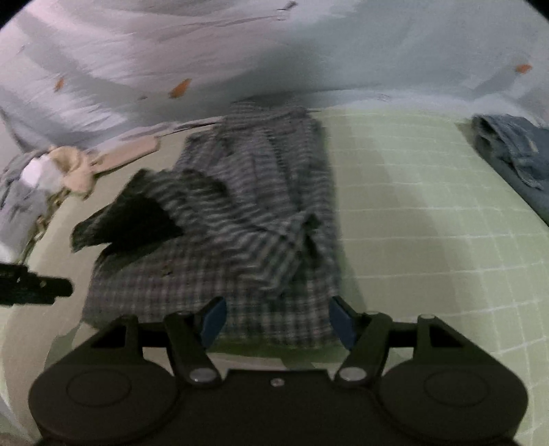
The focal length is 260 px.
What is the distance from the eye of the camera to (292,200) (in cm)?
29.3

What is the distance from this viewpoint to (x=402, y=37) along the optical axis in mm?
337

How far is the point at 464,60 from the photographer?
33.4 cm

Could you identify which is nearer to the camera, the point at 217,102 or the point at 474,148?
the point at 474,148

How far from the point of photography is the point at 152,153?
51.4cm

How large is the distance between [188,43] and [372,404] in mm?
592

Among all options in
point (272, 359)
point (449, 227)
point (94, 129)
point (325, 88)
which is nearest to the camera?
point (272, 359)

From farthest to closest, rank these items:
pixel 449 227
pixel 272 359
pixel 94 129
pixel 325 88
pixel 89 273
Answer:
pixel 94 129
pixel 325 88
pixel 89 273
pixel 449 227
pixel 272 359

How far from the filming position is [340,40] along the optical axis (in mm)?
369

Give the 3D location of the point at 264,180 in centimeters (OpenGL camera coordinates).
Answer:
(-1.8, 6.6, -29.8)

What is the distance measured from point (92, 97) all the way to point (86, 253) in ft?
1.674

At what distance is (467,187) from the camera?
0.288 m

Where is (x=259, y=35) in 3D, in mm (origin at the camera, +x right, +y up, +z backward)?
(-38, 384, -375)

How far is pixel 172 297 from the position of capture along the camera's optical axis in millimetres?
185

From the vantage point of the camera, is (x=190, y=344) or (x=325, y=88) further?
(x=325, y=88)

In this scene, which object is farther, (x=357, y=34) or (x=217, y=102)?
(x=217, y=102)

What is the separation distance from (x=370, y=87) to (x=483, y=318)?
485 millimetres

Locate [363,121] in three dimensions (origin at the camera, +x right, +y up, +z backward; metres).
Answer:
(0.162, 0.219, -0.438)

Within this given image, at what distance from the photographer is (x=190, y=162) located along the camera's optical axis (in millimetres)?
343

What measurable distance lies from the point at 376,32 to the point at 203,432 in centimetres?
55.7

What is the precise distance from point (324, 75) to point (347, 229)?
36.1 cm

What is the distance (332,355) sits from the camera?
0.188 metres

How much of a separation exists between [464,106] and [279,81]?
429mm
